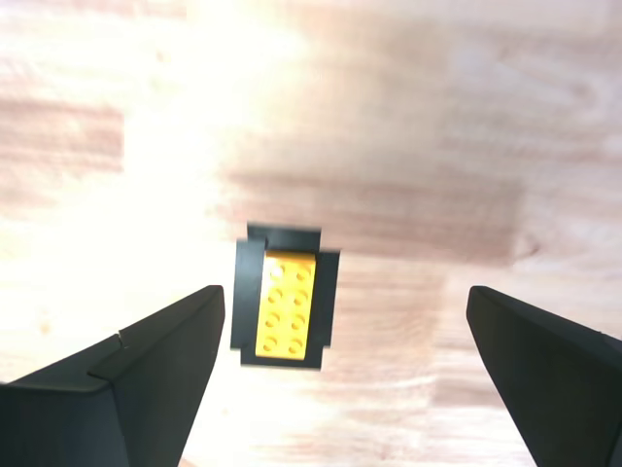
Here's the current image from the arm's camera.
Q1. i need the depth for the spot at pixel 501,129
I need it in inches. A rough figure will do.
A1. About 10 inches

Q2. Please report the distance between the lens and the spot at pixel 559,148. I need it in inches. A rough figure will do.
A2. About 10 inches

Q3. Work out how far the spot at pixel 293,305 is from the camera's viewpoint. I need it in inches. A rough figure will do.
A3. About 10 inches

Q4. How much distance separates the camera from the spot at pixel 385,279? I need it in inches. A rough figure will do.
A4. About 10 inches

